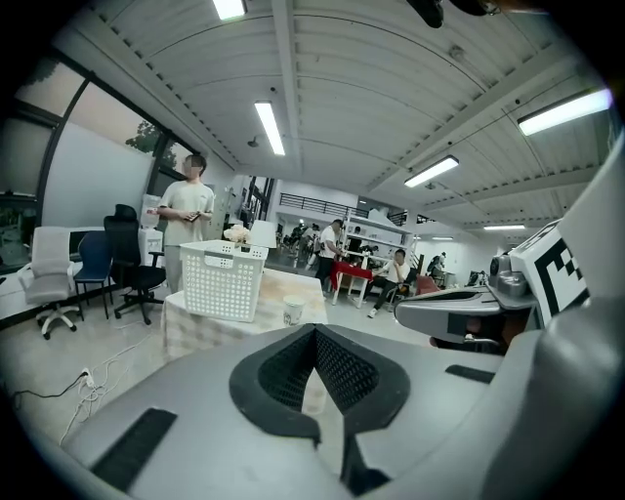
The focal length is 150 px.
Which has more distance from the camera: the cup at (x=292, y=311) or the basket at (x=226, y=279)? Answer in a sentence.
It would be the cup.
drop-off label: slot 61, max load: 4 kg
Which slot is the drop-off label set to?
The drop-off label is set to slot 61.
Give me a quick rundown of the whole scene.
It's a large indoor workspace with strip lights on a pale ceiling and windows along the left. A table stands in front of the gripper, with a person standing behind it and office chairs off to the left. More people and some shelving are visible in the background.
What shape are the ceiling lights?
They're long, narrow rectangles.
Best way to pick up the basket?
Grip the rim or handle, keep it level.
